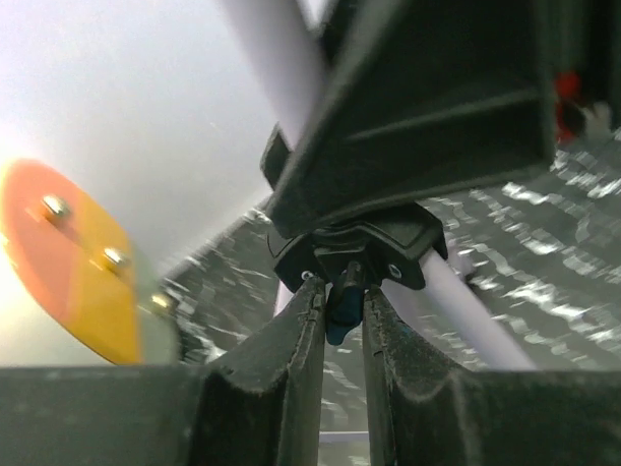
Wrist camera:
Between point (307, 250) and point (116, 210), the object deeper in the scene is point (116, 210).
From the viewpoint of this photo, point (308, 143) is 5 inches away.
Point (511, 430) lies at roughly 1 inch from the camera.
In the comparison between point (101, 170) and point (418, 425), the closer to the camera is point (418, 425).
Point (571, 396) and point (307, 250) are 4 inches apart.
